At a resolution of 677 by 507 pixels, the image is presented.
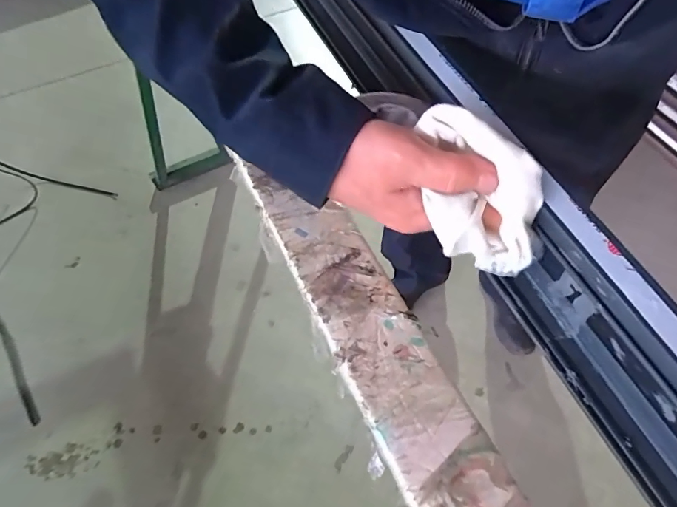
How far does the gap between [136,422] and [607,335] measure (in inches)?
44.24

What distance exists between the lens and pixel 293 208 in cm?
35.3

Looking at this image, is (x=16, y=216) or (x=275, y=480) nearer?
(x=275, y=480)

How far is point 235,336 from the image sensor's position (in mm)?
1144

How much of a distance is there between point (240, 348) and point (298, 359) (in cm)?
15.9

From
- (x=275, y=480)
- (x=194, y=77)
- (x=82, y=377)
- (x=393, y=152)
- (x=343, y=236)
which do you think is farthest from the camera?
(x=82, y=377)

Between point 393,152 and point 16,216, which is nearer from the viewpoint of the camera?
point 393,152

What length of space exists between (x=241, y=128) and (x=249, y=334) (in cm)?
94.4

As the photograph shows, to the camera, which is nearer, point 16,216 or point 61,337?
point 61,337

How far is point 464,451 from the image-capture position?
254mm

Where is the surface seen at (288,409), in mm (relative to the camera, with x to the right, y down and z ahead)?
(-120, 388, 1049)

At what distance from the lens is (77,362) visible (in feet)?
3.958

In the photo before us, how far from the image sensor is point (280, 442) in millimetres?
1004

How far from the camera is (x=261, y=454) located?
1.008m

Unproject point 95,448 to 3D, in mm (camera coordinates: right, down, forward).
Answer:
(-586, 475, 1056)

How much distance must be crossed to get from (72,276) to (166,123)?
546 mm

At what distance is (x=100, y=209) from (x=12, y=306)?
374 mm

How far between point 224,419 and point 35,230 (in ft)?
3.001

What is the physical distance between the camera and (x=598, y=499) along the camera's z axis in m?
0.921

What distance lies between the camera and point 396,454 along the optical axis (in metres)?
0.257

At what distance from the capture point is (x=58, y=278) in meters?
1.285

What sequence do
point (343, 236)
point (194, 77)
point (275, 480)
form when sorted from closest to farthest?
1. point (194, 77)
2. point (343, 236)
3. point (275, 480)

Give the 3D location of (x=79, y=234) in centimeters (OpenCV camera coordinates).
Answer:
(-81.4, -5.9, 138.3)
